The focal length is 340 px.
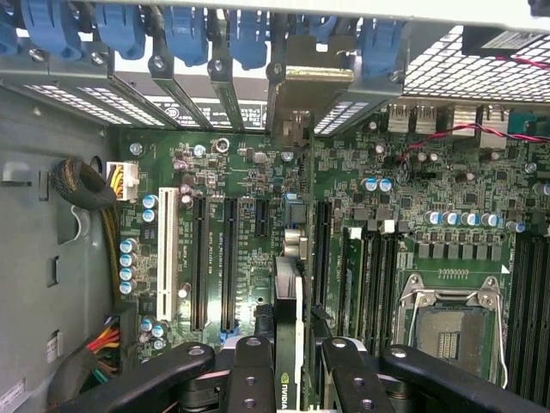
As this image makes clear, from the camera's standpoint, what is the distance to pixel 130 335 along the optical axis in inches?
8.50

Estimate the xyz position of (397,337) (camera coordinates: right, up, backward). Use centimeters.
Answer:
(8.7, -9.0, -23.7)

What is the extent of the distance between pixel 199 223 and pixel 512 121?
21.9cm

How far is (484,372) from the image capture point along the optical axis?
9.52 inches

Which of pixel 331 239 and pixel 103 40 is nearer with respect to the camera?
pixel 103 40

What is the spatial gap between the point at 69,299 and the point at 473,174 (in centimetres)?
25.8

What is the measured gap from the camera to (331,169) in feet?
0.753

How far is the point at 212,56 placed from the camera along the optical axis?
0.372 feet

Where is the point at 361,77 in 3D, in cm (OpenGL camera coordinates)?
(3.0, 4.7, -11.8)

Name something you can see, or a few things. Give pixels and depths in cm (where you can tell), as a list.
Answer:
- motherboard (258,172): 22.8 cm
- CPU socket (450,331): 23.8 cm
- gpu (286,343)

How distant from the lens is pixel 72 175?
162 mm

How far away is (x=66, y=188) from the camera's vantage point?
16.0 cm

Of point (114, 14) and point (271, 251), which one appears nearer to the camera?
point (114, 14)

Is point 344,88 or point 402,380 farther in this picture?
point 344,88

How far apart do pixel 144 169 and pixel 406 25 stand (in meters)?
0.176

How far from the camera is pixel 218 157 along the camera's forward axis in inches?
8.89

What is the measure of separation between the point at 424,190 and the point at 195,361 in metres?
0.197

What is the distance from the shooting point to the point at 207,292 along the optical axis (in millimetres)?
230
